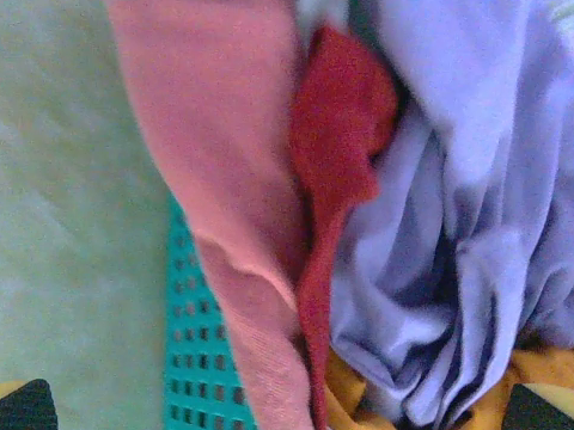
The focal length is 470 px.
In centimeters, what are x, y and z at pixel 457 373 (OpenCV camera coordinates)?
(6.3, 5.9, 17.5)

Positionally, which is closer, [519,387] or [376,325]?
[519,387]

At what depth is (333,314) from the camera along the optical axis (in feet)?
0.531

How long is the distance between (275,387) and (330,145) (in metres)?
0.063

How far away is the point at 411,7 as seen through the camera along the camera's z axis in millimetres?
142

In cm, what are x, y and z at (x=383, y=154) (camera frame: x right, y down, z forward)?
(3.4, -2.1, 16.7)

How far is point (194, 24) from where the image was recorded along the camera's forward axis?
13.3 cm

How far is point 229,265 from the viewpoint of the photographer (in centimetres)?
12.1

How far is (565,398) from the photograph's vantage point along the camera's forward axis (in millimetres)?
81

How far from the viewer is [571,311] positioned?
22.0cm

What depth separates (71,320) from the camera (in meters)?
0.189

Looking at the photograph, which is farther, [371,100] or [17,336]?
[17,336]

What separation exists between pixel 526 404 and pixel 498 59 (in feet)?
0.386

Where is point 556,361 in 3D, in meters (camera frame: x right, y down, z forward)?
(0.117, 0.064, 0.204)

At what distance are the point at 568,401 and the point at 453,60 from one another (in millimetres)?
107

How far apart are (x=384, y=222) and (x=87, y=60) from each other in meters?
0.159

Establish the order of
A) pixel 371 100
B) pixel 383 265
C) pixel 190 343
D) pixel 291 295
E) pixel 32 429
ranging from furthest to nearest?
pixel 190 343 > pixel 383 265 > pixel 371 100 > pixel 291 295 > pixel 32 429

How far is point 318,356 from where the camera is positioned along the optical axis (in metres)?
0.120

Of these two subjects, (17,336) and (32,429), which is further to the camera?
(17,336)

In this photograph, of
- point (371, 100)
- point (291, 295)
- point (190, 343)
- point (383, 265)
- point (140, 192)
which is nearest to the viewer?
point (291, 295)

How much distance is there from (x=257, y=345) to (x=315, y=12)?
0.333ft

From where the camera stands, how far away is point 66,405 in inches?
7.08

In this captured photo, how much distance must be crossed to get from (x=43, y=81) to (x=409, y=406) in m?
0.201
